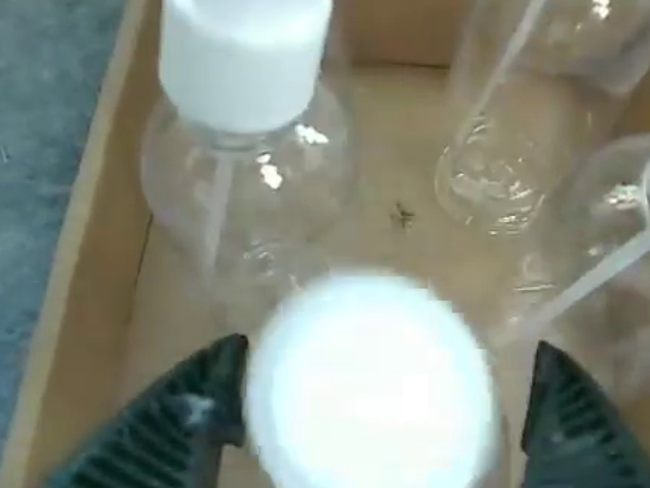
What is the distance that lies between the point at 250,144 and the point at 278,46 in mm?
21

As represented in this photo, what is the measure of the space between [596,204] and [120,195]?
0.123m

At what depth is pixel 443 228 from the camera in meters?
0.206

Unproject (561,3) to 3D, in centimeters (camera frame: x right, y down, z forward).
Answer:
(4.4, -4.5, 12.8)

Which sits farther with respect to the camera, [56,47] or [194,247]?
[56,47]

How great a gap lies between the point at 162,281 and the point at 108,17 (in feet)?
0.337

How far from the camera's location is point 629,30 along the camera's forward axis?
13.0cm

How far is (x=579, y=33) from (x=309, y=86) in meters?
0.064

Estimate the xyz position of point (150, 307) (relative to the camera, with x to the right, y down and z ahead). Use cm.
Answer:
(-5.1, 1.9, 20.0)

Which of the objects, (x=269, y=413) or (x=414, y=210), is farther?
(x=414, y=210)

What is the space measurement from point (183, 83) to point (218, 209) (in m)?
0.026

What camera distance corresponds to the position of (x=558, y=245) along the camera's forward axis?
127mm

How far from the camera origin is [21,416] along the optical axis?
0.150 m

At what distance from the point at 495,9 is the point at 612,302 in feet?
0.208

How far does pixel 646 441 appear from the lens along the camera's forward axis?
16.9 cm

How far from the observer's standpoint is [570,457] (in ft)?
0.306

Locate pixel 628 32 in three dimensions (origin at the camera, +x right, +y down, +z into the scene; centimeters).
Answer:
(5.8, -4.0, 13.0)

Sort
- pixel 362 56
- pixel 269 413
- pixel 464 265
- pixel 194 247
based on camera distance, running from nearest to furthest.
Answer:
1. pixel 269 413
2. pixel 194 247
3. pixel 464 265
4. pixel 362 56

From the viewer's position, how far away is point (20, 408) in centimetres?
15.0

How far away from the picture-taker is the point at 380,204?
209 millimetres

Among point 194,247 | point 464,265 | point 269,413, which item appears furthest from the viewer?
point 464,265

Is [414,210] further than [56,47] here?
No

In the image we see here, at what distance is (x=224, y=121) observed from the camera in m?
0.096
